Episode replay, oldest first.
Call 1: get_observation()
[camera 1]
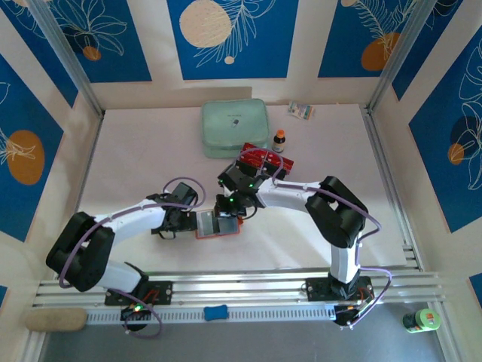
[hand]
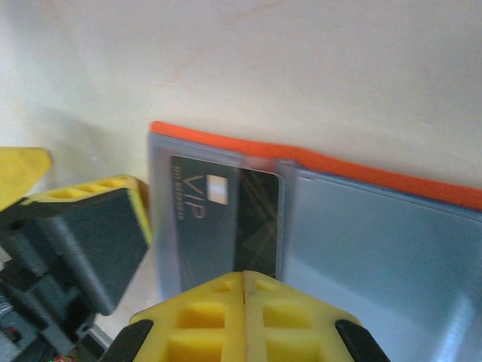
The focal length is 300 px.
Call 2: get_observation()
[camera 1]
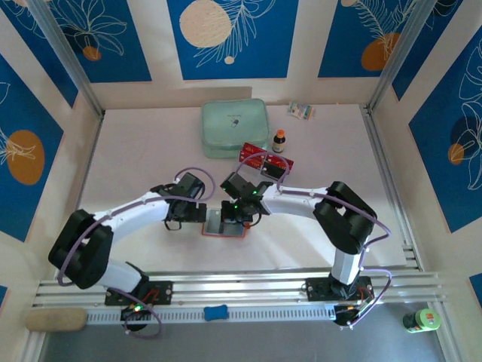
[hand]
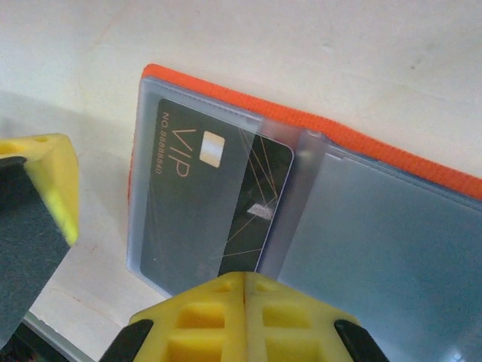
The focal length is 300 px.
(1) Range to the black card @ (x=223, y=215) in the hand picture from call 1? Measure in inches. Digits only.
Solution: 4.7
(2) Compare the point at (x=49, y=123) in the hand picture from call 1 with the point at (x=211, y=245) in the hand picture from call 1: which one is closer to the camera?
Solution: point at (x=211, y=245) in the hand picture from call 1
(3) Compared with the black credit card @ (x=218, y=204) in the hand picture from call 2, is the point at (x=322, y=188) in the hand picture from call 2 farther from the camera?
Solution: no
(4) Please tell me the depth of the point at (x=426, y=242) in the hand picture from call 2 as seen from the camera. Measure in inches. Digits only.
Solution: 3.3
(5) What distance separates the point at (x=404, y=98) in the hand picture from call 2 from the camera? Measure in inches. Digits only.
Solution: 3.1
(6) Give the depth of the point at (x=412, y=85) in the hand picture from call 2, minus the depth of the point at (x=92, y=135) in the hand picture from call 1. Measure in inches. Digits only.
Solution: -3.8
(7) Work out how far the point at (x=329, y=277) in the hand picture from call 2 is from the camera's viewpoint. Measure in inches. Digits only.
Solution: 4.0
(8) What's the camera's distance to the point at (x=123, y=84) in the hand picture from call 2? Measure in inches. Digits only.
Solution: 5.0
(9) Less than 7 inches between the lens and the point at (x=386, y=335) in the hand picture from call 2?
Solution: yes
